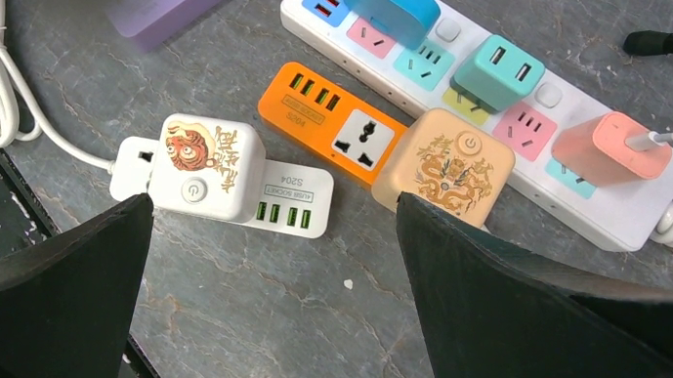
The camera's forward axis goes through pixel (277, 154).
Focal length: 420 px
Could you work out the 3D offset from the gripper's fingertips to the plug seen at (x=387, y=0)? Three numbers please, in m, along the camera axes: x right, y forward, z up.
(0.069, 0.109, 0.112)
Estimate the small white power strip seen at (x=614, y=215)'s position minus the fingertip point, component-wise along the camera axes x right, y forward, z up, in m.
(0.225, 0.128, -0.024)
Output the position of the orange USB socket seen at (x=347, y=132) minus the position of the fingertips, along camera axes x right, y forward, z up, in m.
(0.051, 0.149, 0.032)
